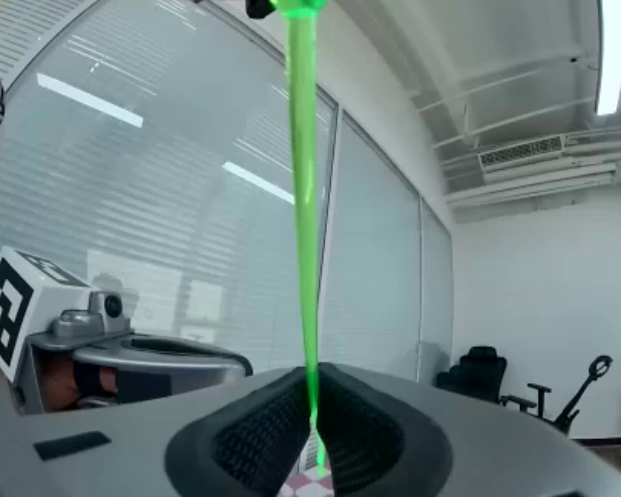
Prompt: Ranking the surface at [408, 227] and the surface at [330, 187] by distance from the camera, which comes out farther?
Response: the surface at [408, 227]

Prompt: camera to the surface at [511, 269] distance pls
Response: 211 cm

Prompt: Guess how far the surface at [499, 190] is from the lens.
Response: 207 cm

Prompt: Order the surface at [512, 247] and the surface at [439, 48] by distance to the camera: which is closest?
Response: the surface at [439, 48]

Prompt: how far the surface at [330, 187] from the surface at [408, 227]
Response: 87 cm

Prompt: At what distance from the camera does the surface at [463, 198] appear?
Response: 236 cm

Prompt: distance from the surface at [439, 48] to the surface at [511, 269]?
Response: 241 cm

